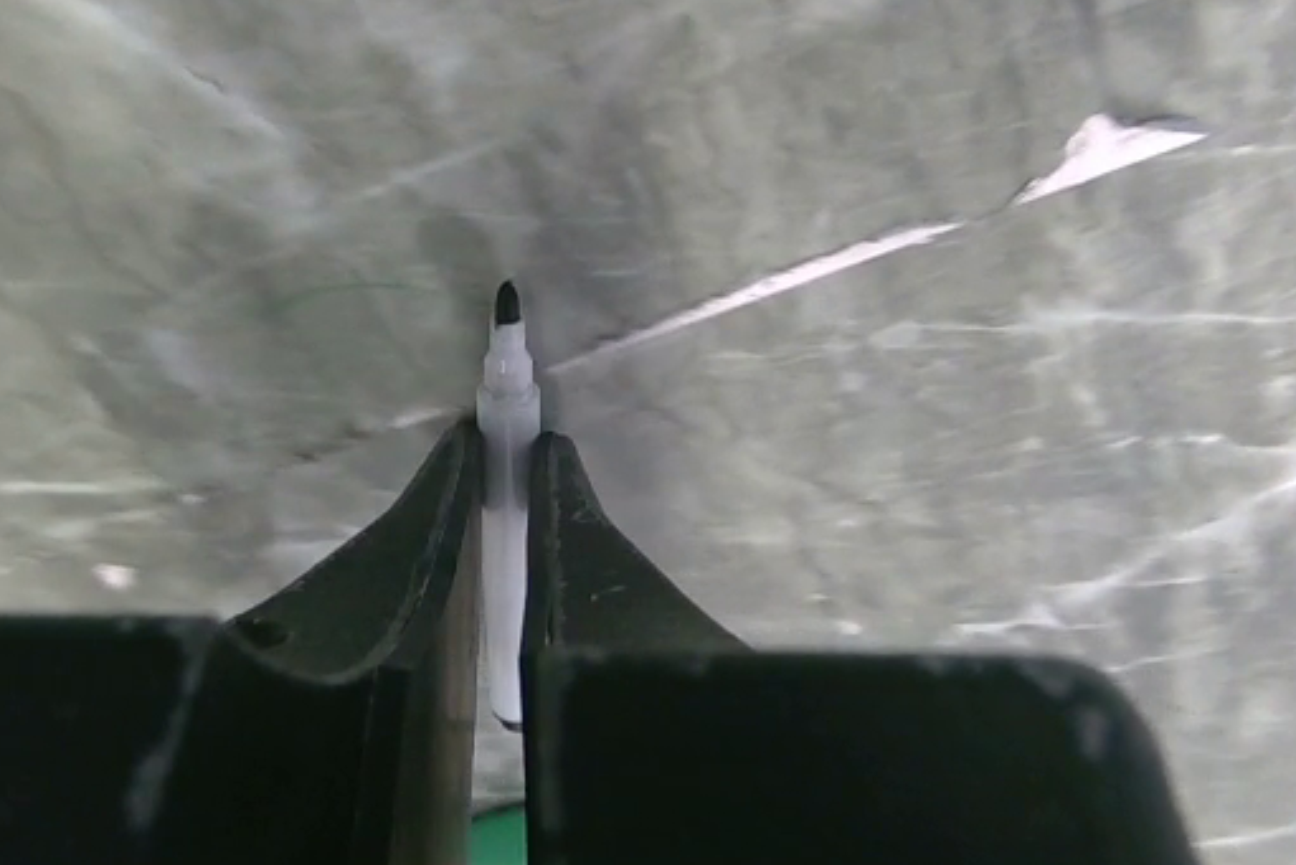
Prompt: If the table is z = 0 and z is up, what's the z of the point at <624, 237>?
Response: It's 0.0 in up.

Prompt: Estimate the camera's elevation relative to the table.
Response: It's 4.8 in up.

